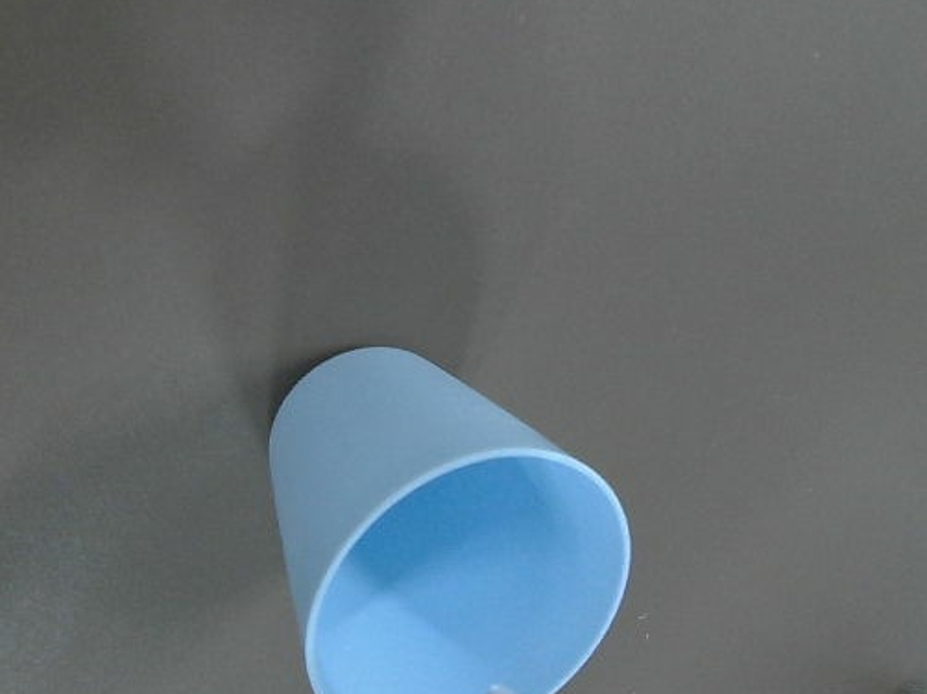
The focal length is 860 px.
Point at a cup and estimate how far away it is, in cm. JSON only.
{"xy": [455, 549], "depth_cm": 24.7}
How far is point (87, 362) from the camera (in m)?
0.218
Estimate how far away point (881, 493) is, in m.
0.373
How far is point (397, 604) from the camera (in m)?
0.241
